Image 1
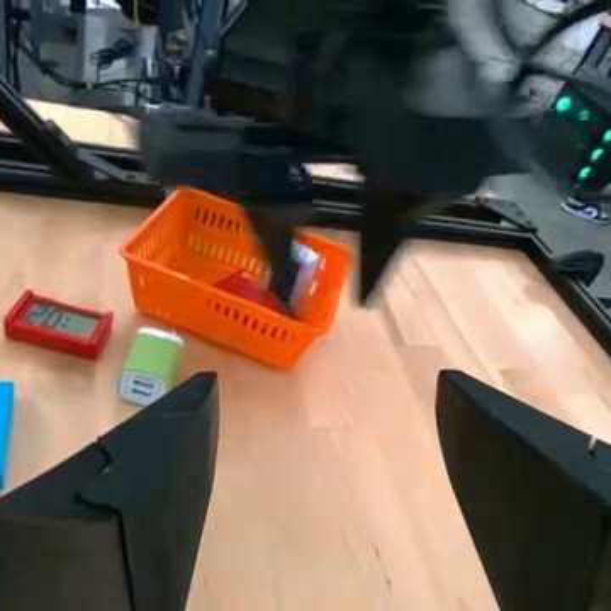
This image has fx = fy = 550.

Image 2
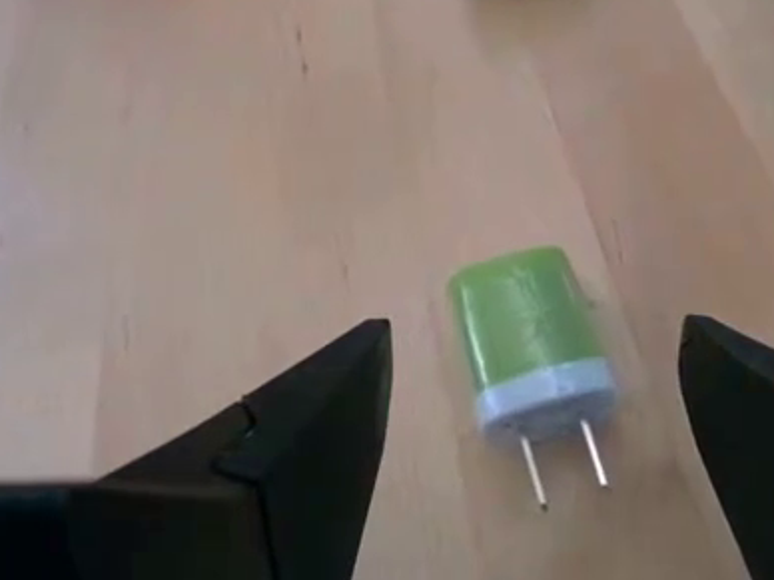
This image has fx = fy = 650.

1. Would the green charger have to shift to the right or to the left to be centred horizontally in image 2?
Left.
